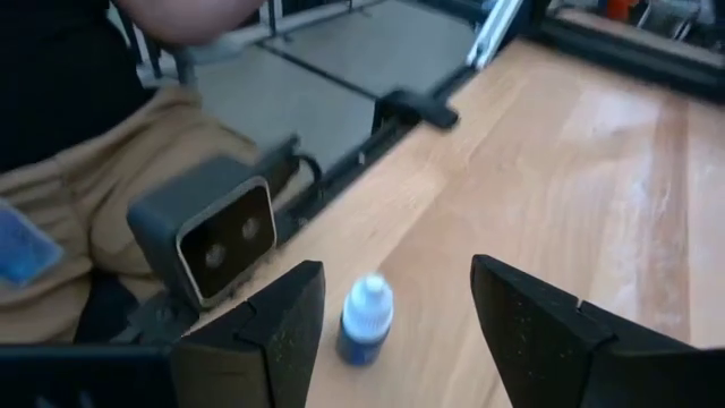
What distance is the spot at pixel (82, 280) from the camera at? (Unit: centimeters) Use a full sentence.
Along the camera's viewing axis, the spot at pixel (82, 280) is 44.6cm out.
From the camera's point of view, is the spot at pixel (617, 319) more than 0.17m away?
No.
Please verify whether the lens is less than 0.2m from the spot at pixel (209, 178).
Yes.
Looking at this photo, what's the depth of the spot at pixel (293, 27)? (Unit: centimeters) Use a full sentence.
The spot at pixel (293, 27) appears at a camera distance of 244.1cm.
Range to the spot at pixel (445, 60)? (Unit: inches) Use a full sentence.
From the lens, the spot at pixel (445, 60) is about 91.8in away.
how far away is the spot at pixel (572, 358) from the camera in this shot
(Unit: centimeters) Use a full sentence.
The camera sees the spot at pixel (572, 358) at a depth of 6.3cm.
